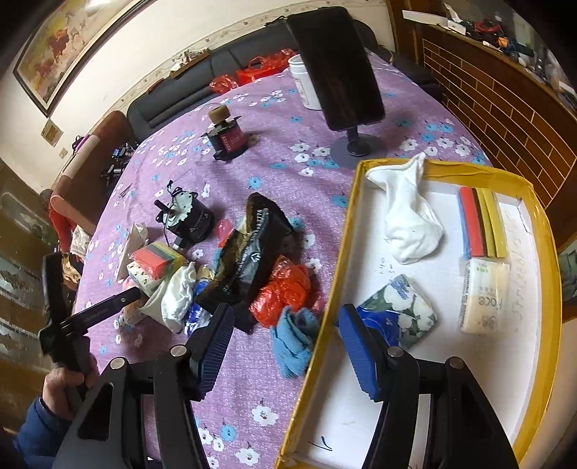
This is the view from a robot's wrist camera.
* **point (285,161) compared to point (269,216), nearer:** point (269,216)
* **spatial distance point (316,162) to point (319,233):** 0.120 m
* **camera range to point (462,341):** 0.138 m
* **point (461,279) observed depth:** 0.162 m
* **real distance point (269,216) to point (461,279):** 0.202 m
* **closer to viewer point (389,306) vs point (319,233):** point (389,306)
